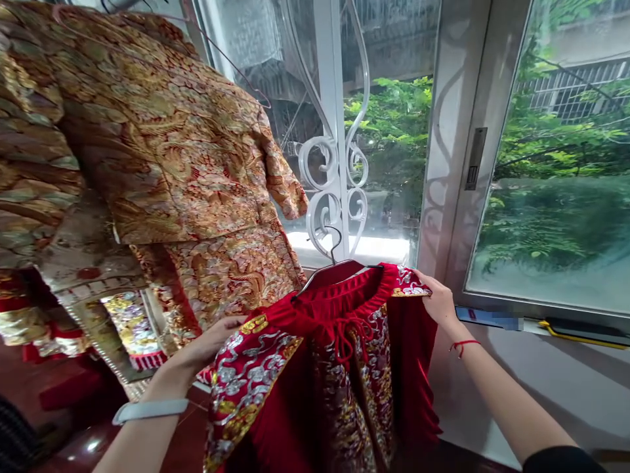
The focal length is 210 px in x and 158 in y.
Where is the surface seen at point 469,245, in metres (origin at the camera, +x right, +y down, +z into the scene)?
(0.446, 0.036, 0.544)

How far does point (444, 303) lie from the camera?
0.380 metres

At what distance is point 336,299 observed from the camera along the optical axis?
0.395 meters

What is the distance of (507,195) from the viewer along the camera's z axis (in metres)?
2.095

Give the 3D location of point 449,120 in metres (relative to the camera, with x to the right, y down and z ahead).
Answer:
(0.311, -0.358, 0.438)

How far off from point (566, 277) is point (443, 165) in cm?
53.1

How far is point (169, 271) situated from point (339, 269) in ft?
1.177

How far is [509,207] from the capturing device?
198.9 centimetres

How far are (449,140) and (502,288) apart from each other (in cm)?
58.4

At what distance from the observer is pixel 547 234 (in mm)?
1640

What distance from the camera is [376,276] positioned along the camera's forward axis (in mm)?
416

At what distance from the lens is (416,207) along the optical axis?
584mm

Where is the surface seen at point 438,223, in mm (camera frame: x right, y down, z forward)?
(355, -50, 556)

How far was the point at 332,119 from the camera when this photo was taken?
305 mm

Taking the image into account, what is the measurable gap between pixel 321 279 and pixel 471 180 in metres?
0.493

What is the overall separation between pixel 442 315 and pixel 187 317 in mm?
541

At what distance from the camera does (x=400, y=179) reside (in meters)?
2.774

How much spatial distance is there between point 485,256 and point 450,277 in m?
1.720
